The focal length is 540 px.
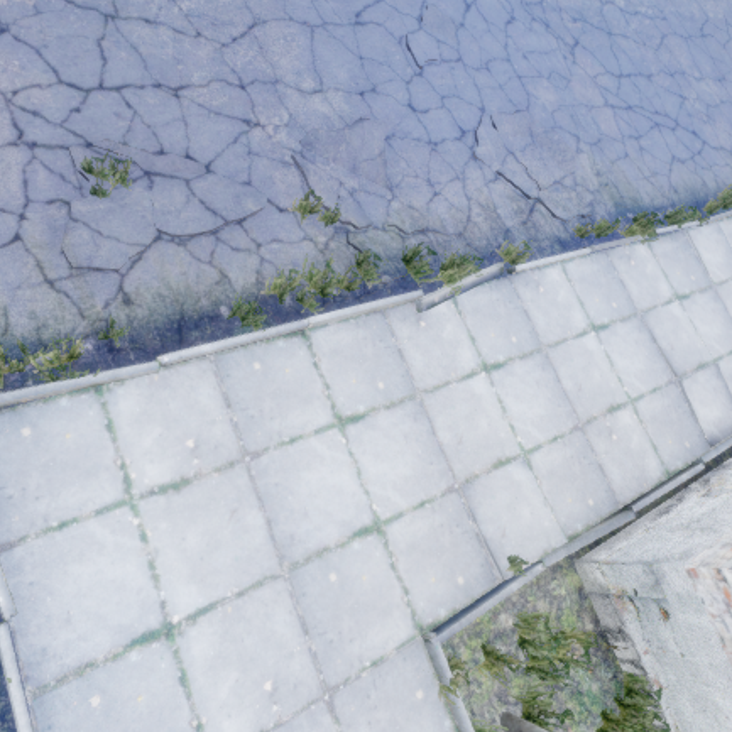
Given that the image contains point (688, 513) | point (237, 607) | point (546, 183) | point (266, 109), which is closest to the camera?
point (237, 607)

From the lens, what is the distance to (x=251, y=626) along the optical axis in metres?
4.45

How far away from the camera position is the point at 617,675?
236 inches

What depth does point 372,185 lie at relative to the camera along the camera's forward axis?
643 cm

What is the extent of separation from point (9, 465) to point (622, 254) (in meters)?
8.11

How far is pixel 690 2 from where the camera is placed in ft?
40.1

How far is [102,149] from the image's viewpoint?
4947mm

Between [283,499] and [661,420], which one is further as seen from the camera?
[661,420]

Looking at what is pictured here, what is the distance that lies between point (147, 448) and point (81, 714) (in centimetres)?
186

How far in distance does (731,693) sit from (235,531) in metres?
4.41

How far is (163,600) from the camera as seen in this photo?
13.7 ft

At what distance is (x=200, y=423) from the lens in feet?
15.4

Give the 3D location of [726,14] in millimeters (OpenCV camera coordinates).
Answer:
(8180, -8127, 12858)

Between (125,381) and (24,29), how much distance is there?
381 centimetres

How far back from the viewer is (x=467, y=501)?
574 cm

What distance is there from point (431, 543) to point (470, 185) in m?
4.54

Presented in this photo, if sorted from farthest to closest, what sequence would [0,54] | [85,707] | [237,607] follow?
[0,54], [237,607], [85,707]

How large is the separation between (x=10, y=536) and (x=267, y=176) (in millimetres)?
4166

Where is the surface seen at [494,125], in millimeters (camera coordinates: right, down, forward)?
(1799, -3463, 7771)

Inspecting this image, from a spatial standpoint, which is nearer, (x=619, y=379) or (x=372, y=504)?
(x=372, y=504)

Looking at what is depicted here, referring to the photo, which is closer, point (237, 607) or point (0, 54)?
point (237, 607)

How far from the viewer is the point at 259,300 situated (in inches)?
208

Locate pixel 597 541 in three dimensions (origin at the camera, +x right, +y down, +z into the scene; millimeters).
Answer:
(2486, 1896, 6396)
